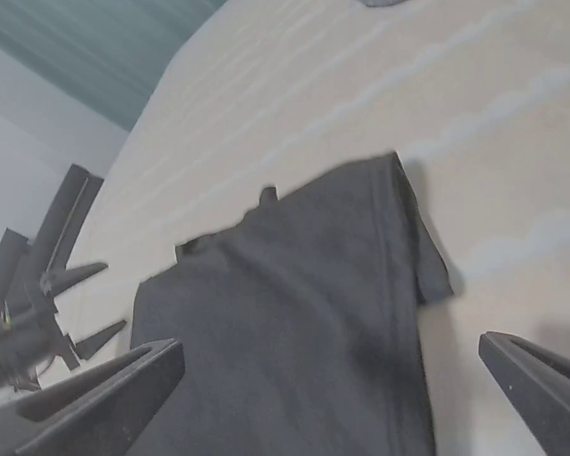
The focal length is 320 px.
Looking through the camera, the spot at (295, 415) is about 16 cm away.
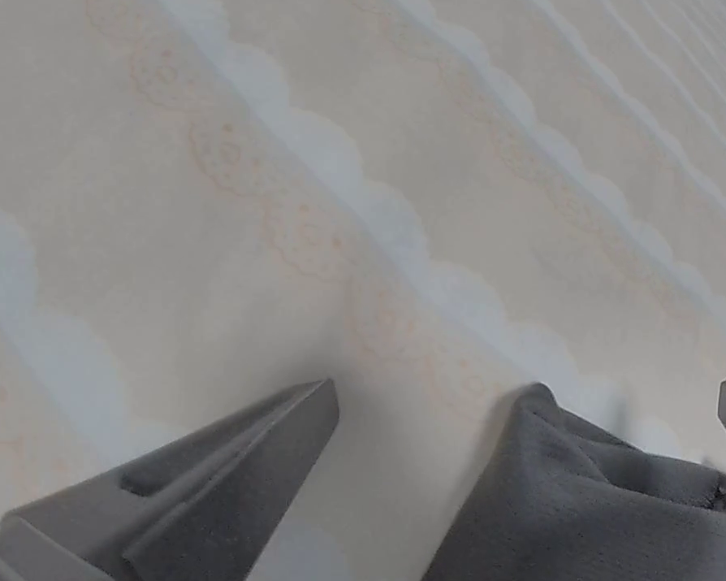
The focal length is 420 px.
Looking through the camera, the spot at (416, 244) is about 12 cm away.
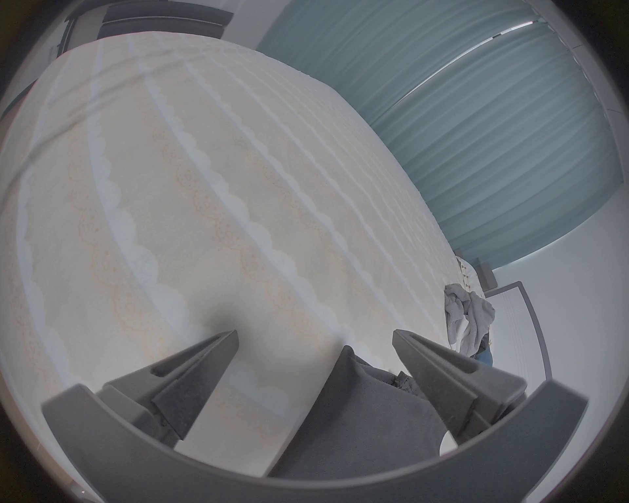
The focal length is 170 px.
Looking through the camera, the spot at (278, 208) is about 15 cm away.
